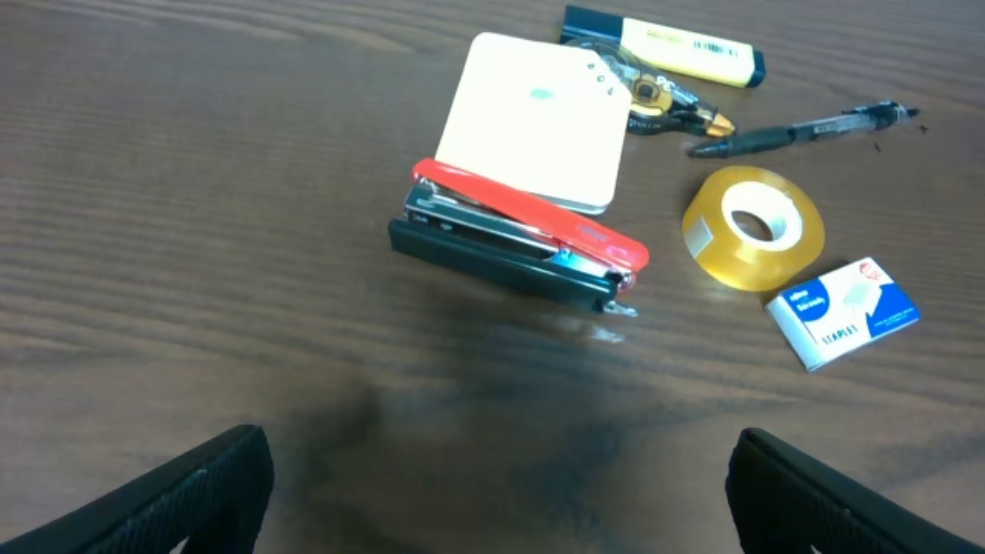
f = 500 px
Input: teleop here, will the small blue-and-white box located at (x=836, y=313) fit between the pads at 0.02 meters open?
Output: no
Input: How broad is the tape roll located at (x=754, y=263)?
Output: approx. 5.3 centimeters
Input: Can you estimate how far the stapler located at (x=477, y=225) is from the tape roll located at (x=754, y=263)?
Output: approx. 11.5 centimeters
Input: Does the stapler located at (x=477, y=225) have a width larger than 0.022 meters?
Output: yes
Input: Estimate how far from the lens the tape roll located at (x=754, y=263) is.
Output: approx. 20.5 centimeters
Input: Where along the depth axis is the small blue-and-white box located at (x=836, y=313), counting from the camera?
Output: approx. 19.7 centimeters
